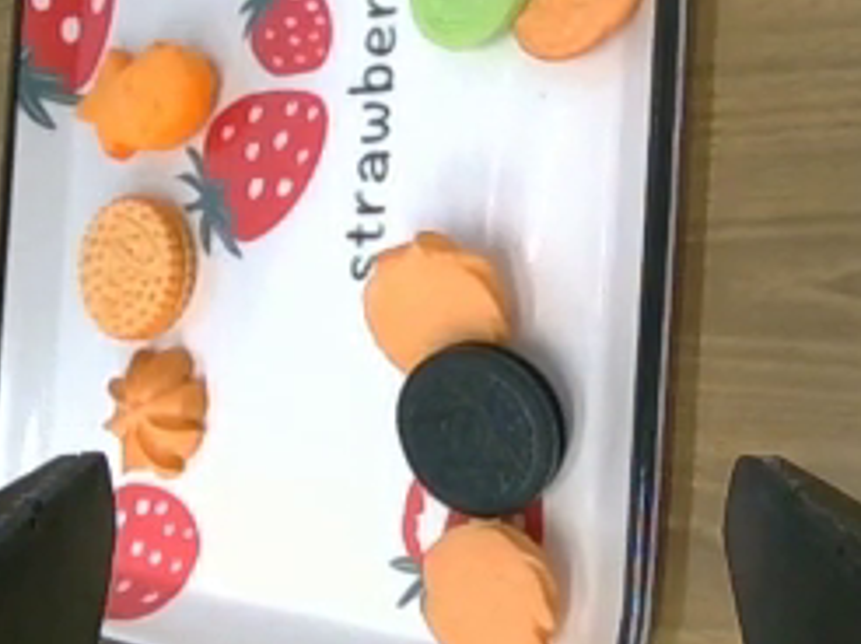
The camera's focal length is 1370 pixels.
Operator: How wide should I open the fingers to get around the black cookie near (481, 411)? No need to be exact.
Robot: About 0.05 m
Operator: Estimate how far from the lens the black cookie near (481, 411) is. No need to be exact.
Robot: About 0.35 m
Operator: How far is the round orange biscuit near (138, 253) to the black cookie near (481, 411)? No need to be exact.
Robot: About 0.15 m
